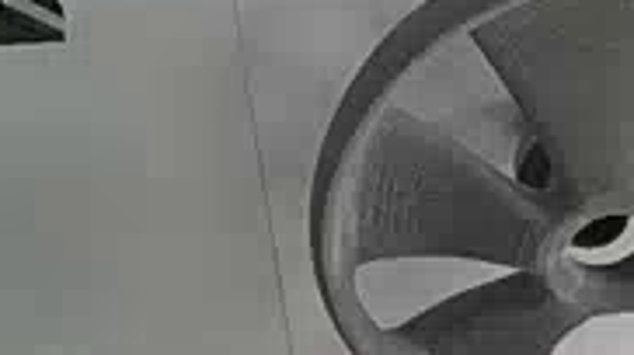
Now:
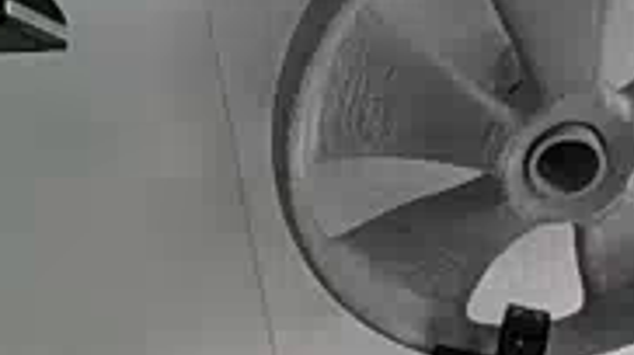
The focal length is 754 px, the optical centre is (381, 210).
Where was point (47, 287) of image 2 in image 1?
[78, 327]
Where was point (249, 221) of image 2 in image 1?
[276, 266]
